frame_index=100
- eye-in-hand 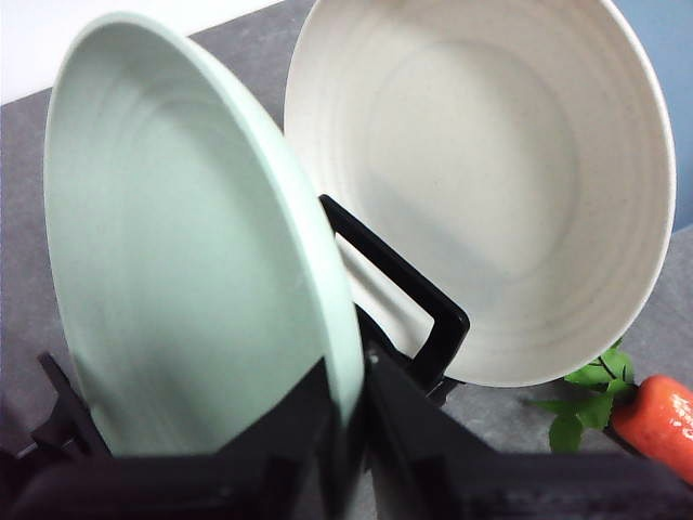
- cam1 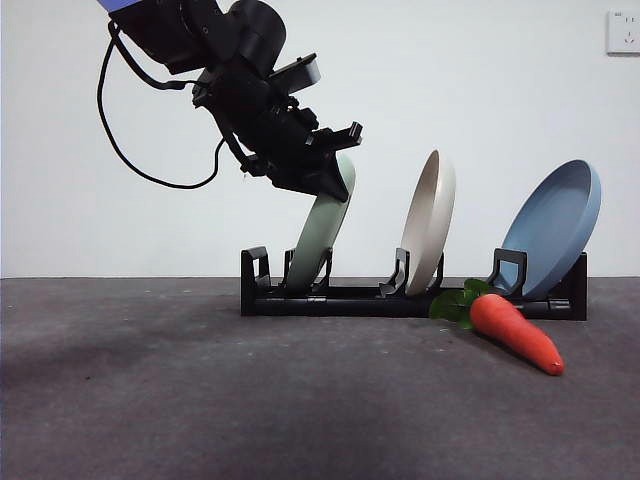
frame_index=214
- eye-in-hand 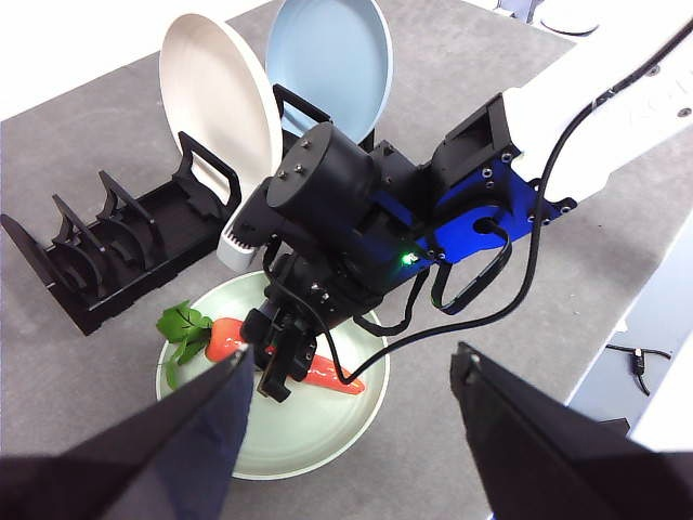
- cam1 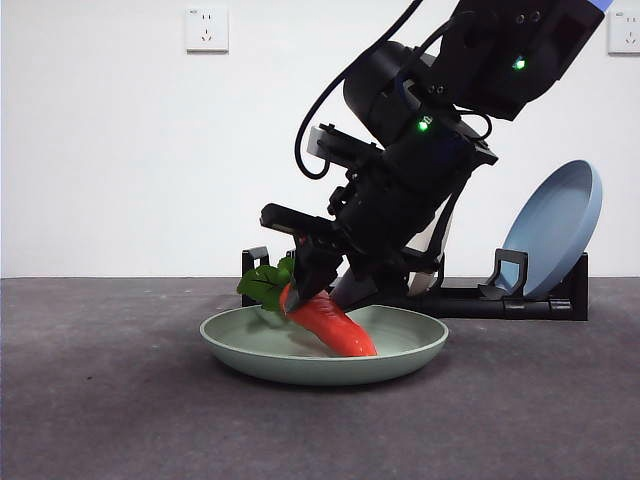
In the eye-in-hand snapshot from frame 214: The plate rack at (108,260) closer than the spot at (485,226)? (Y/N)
N

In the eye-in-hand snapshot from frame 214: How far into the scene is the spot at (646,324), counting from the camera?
It's 53.1 inches away.

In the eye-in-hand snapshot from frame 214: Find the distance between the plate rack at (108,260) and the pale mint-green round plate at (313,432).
Around 10.6 inches.

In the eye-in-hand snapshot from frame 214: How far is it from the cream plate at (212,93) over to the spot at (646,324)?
roughly 51.3 inches

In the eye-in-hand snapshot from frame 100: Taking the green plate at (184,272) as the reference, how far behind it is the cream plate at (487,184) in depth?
Looks like 1.8 inches.

